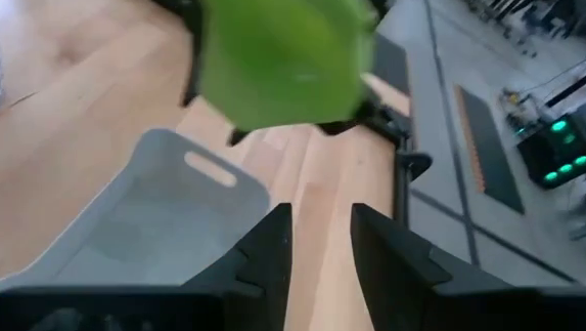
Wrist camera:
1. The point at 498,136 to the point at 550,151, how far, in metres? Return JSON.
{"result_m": 0.44}
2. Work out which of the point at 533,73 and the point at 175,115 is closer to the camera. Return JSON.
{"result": "point at 175,115"}
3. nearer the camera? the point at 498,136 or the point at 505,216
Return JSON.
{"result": "point at 505,216"}
